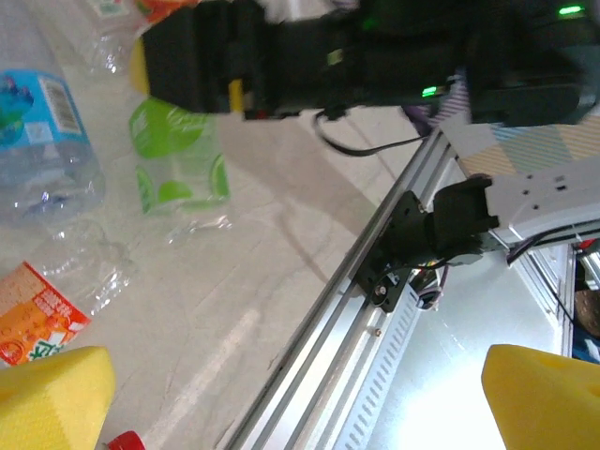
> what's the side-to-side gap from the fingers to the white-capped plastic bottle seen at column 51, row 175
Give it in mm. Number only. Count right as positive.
-157
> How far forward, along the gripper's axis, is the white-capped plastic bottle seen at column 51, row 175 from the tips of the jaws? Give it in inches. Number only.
6.2
